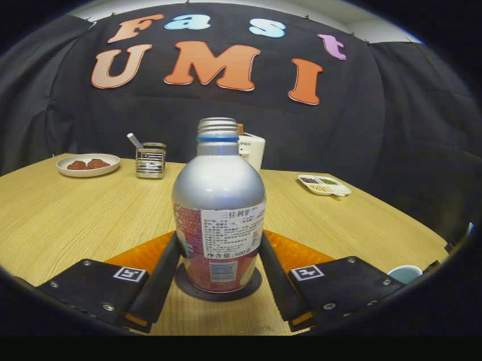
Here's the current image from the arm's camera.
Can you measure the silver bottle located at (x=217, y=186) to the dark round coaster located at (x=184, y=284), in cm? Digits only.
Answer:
11.9
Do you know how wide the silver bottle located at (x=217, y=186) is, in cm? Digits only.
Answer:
5.5
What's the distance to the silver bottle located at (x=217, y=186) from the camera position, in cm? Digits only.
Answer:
10.1
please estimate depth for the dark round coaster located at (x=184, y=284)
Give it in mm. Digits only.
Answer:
137
